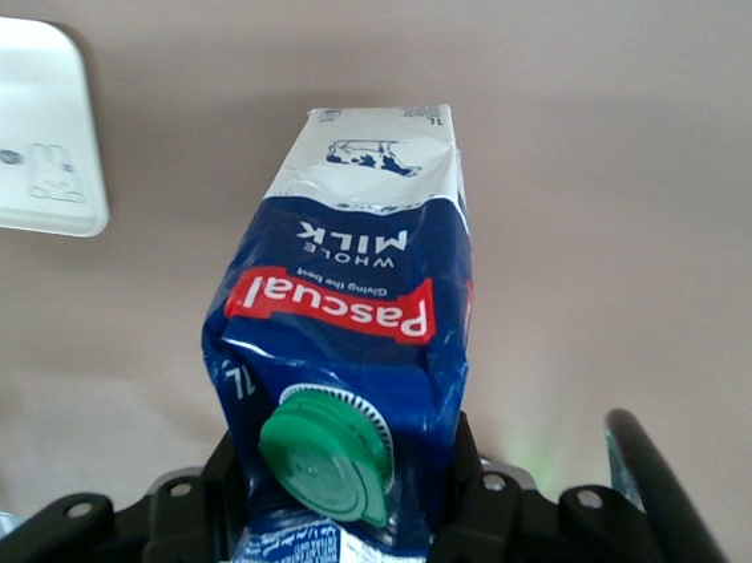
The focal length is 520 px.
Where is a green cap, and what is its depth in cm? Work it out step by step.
Location: (328, 450)
Endpoints: (274, 412), (384, 500)
Size in pixels = √((384 − 274)² + (500 − 412)²) = 141 px
True size ≈ 3.1 cm
Depth = focal length × true size ÷ size in pixels = 520 × 3.1 ÷ 141 = 11.4 cm
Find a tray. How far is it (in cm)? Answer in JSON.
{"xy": [23, 125], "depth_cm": 51.4}
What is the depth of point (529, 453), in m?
0.666
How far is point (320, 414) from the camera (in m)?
0.109
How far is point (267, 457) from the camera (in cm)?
12.0
